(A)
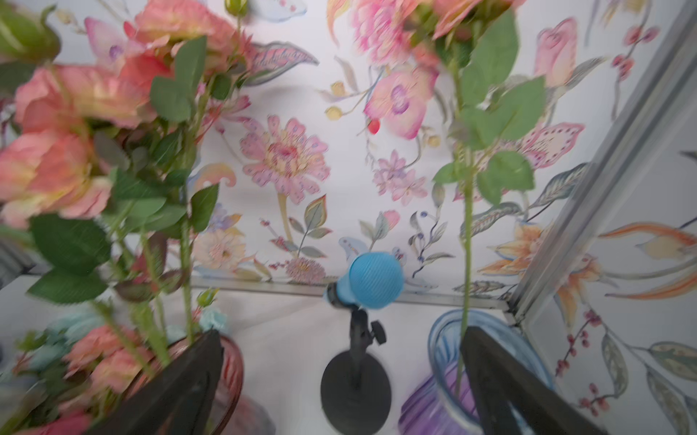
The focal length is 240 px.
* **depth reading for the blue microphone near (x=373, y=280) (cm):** 20.3
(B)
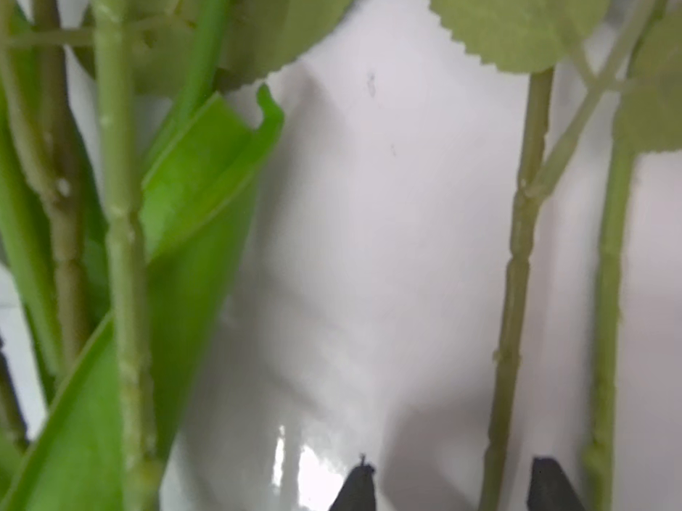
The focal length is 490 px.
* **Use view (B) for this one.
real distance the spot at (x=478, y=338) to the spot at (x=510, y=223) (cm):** 2.3
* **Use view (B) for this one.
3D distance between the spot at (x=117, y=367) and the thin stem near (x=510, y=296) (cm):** 6.8
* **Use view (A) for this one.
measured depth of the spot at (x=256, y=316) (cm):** 50.1
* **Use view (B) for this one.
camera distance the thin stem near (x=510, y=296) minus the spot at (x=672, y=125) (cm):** 2.1
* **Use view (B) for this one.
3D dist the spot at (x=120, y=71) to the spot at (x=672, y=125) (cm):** 8.9
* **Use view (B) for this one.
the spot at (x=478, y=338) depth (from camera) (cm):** 9.7
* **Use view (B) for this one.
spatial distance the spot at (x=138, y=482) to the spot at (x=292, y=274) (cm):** 4.1
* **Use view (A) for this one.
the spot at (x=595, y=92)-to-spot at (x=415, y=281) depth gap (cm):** 20.7
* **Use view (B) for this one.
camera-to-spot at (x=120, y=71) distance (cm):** 8.0
